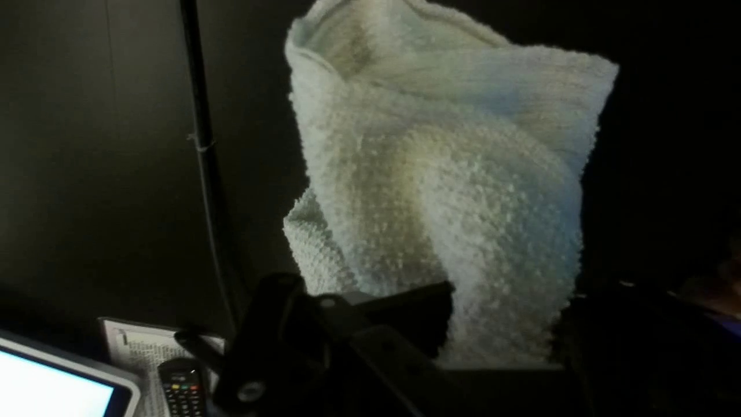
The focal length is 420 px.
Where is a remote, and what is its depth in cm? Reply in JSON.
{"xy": [183, 381], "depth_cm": 47.2}
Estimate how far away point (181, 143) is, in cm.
34.9
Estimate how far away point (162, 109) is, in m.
0.336
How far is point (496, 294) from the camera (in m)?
0.125
